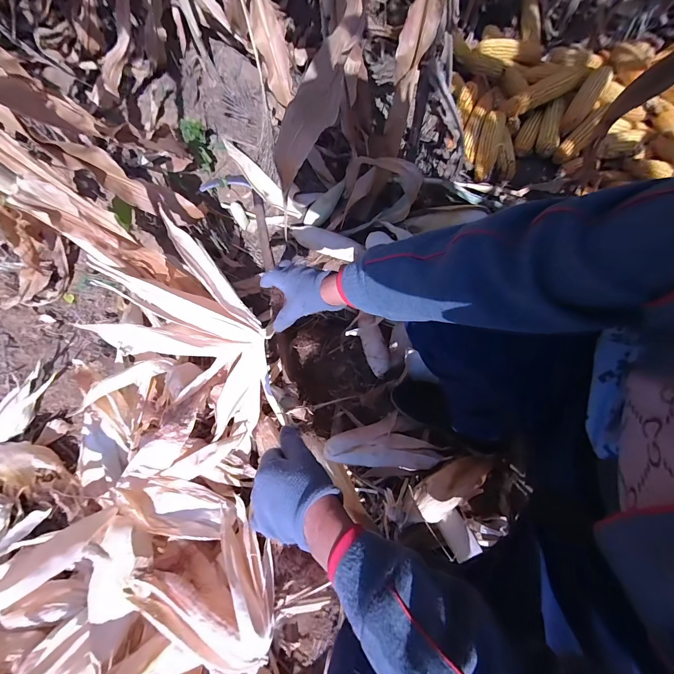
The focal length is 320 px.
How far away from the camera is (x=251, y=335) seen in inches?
22.07

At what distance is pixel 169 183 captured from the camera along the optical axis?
2.764 feet

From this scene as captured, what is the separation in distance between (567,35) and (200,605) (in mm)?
1762

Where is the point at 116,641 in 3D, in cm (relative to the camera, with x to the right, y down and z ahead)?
(-36.0, 49.8, 53.0)

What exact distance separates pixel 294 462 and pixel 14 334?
3.385ft

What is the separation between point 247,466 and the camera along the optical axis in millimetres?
665

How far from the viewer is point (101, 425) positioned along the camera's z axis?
0.685m

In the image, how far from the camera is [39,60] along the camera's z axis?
1.162 m

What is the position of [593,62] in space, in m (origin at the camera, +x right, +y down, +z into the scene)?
(0.735, -0.787, 0.928)

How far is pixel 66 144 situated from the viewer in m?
0.571

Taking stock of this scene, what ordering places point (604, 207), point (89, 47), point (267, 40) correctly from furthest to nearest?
point (89, 47) > point (267, 40) > point (604, 207)

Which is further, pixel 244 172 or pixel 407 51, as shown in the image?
pixel 244 172

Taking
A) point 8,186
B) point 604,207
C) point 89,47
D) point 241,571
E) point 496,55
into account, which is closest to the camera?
point 604,207

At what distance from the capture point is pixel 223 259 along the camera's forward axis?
80.4cm

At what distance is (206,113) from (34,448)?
1070mm

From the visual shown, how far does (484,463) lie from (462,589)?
0.416m

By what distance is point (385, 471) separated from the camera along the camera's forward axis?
668 millimetres

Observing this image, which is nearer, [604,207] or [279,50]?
[604,207]

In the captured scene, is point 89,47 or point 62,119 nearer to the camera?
point 62,119

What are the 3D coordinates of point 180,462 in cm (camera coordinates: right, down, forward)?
(-30.1, 24.2, 62.4)

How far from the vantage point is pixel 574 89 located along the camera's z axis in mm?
895

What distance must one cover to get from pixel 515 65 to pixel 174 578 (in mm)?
1486

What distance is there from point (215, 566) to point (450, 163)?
39.24 inches
